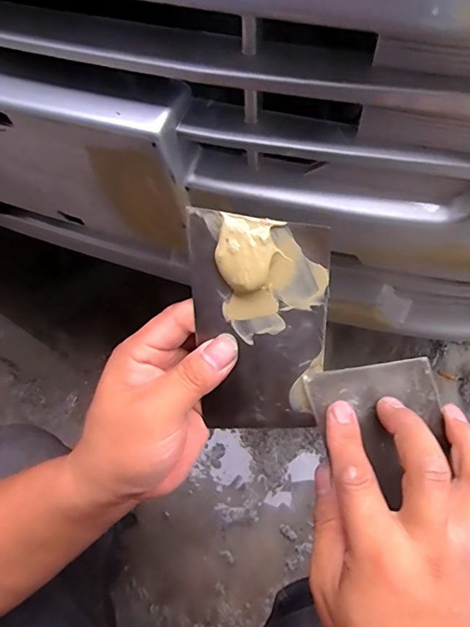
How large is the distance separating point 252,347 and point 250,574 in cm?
63.4

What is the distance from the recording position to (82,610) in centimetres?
42.4

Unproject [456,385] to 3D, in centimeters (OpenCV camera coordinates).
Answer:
(42.4, 13.9, 83.4)

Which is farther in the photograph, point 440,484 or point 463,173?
point 463,173

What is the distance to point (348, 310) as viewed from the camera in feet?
1.425

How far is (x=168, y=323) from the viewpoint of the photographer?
25.1 cm

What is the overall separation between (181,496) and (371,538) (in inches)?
25.49

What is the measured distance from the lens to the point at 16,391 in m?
0.901

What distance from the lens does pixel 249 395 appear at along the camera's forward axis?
0.273m

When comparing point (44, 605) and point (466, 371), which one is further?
point (466, 371)

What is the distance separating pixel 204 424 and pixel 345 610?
125mm

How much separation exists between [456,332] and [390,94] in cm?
29.2

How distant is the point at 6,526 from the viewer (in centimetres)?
27.7

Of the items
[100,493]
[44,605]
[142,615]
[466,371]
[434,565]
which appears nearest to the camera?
[434,565]

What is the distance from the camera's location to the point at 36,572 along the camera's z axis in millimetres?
291

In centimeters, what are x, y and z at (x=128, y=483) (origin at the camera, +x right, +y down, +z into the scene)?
(-5.6, 8.9, 23.6)

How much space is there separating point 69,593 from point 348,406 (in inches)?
13.52

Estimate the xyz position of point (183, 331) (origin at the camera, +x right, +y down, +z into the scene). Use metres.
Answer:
(-0.029, 0.010, 0.253)

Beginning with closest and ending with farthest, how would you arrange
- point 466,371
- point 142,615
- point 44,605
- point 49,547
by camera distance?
point 49,547 < point 44,605 < point 142,615 < point 466,371

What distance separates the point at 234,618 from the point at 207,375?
0.655 metres

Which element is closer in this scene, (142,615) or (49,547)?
(49,547)

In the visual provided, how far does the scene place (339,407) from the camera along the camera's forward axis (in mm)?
255

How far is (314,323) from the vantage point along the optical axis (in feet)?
0.817
